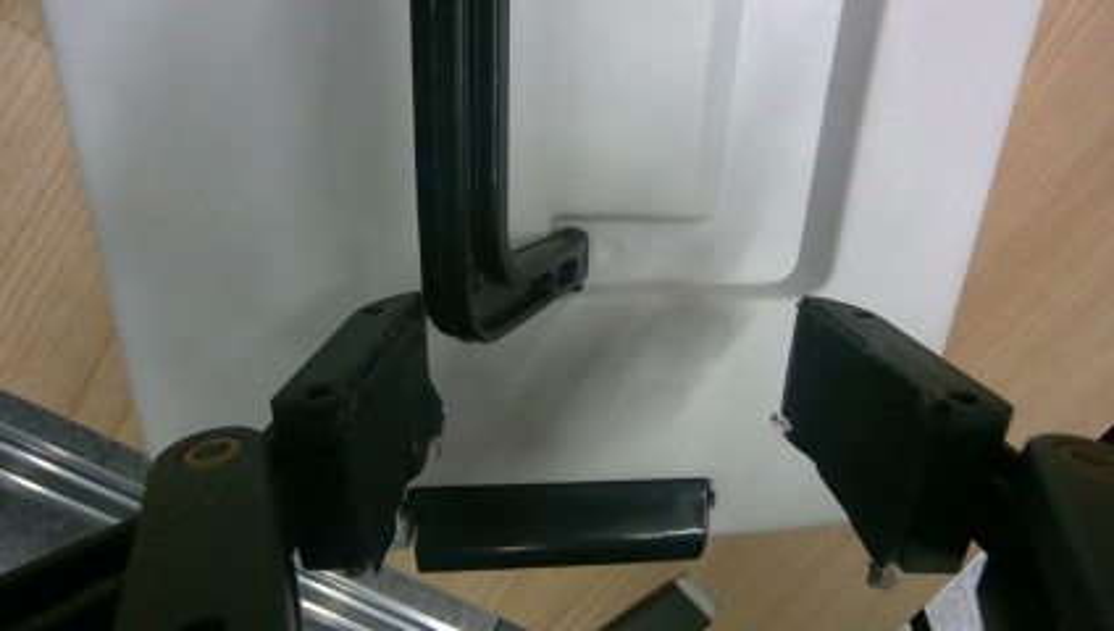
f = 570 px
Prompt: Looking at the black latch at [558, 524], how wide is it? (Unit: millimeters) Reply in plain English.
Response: The estimated width of the black latch at [558, 524] is 20 mm.

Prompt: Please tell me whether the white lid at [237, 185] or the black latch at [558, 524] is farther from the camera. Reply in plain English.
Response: Looking at the white lid at [237, 185] and the black latch at [558, 524], the one further back is the black latch.

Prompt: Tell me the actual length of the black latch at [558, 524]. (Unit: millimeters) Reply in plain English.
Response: The physical length of the black latch at [558, 524] comes to roughly 72 mm.

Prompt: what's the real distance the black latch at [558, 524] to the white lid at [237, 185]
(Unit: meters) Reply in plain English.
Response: The straight-line distance between the black latch at [558, 524] and the white lid at [237, 185] is 0.100 m.

